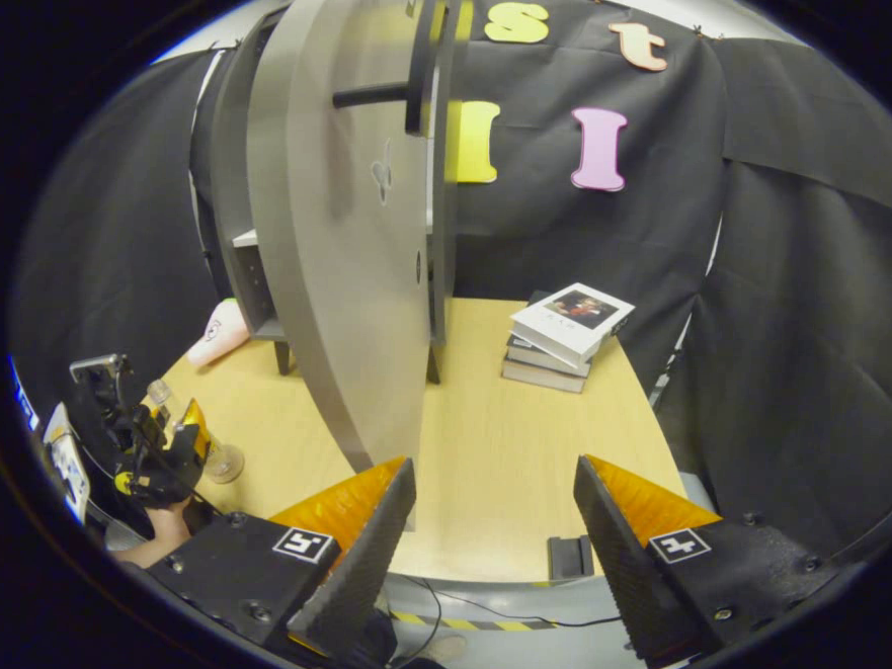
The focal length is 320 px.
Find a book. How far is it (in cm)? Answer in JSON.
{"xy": [518, 370], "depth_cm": 60.3}
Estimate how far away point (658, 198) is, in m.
0.737
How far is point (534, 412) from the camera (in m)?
0.535
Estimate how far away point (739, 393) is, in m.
0.746
